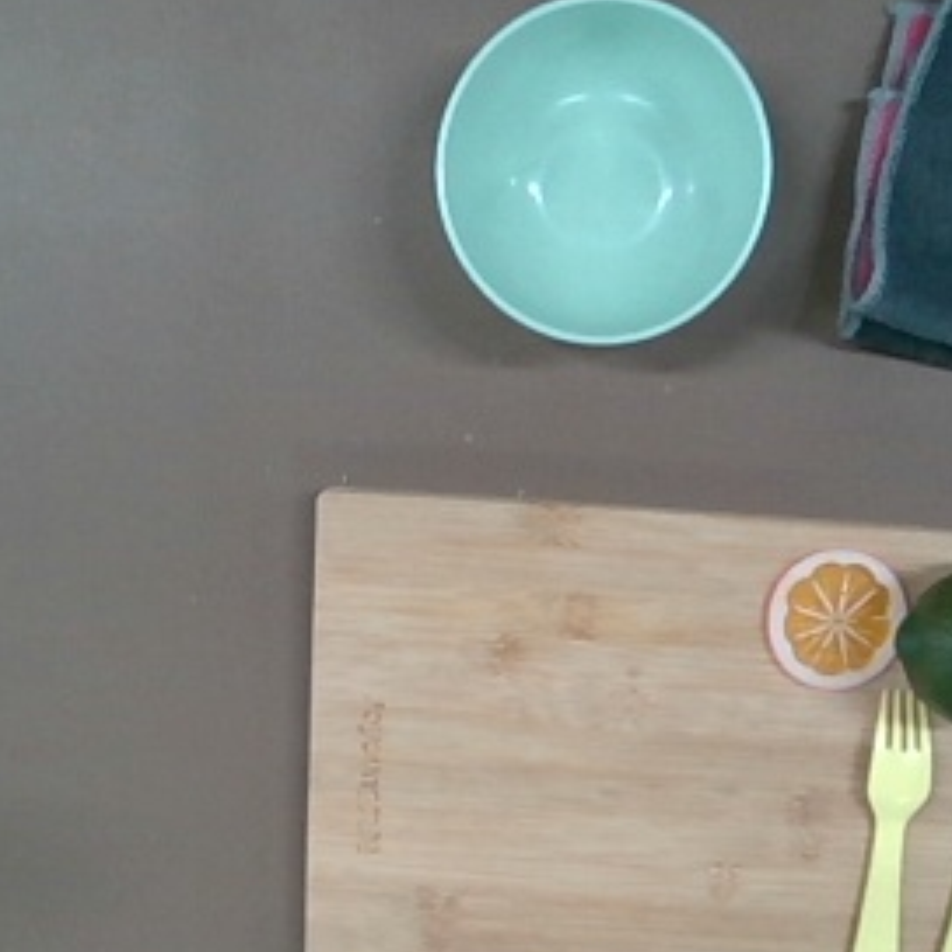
Is the width of the pale green bowl above 7 centimetres? (yes/no) -> yes
Taking depth into account, what's the distance between the pale green bowl at column 607, row 145 and the orange slice at column 831, row 610? Round it. Spell it out. -> twenty centimetres
